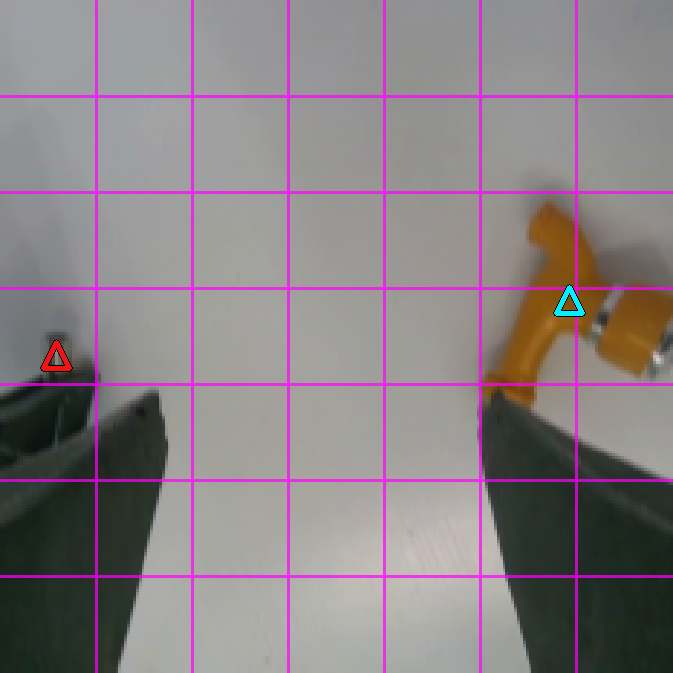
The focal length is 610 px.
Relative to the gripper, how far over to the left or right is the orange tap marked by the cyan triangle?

Right: 11.0 cm

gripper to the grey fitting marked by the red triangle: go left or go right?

Left

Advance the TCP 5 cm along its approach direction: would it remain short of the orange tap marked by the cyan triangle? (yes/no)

Yes

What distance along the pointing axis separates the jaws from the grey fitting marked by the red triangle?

Around 16.8 cm

